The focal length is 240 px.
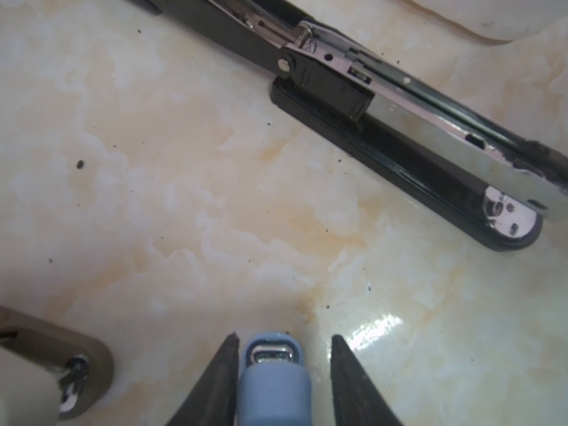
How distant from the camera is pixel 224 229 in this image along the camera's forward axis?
0.12 meters

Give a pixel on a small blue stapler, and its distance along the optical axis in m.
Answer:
[275, 383], 0.076 m

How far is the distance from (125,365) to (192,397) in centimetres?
6.3

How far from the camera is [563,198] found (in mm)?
96

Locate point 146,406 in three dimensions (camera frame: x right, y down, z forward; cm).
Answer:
(-5.9, 7.9, 10.3)

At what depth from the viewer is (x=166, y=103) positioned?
0.407 ft

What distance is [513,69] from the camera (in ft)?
0.47

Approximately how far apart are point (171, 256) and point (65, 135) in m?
0.08

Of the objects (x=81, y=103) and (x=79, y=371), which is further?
(x=81, y=103)

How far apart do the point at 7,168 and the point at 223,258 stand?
111 mm

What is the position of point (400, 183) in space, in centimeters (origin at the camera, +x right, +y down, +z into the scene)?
(6.0, -1.5, 12.4)

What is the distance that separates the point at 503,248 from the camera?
12.1cm

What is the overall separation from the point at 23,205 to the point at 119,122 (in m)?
0.06

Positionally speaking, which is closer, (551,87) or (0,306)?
(0,306)

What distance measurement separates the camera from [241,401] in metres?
0.08

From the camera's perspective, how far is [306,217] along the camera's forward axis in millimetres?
121

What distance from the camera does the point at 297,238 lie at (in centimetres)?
11.9

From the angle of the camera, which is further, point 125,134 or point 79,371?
point 125,134
